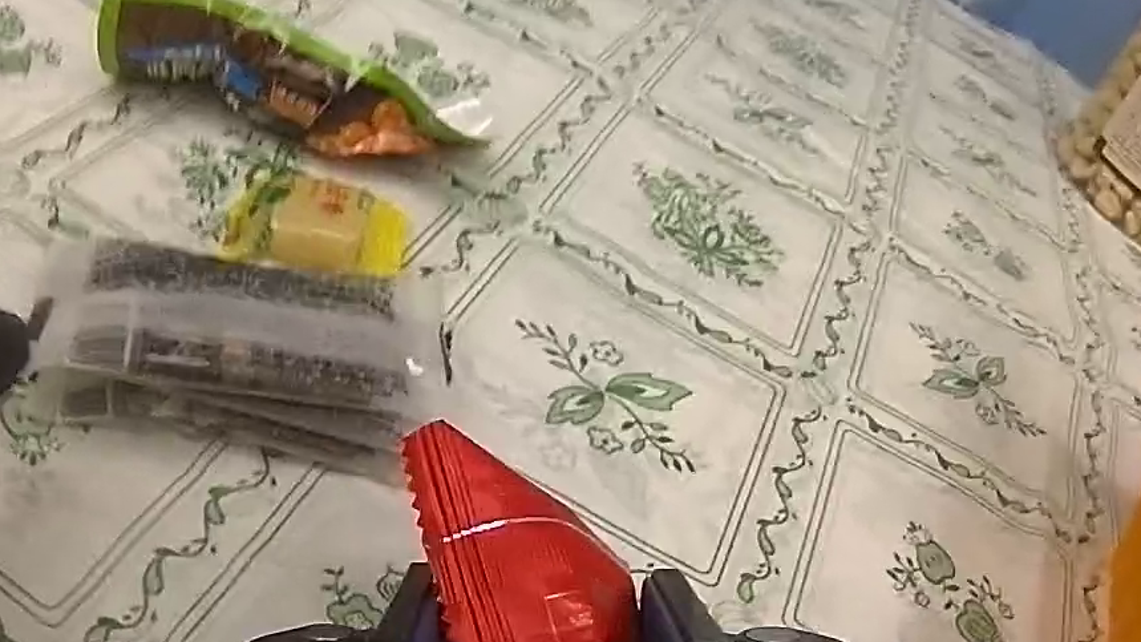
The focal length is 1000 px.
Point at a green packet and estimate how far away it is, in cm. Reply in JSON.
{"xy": [160, 31], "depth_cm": 23.7}
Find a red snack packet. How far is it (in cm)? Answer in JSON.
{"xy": [535, 600], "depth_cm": 12.3}
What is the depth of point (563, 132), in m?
0.31
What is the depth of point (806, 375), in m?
0.27
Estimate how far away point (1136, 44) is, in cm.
42.5
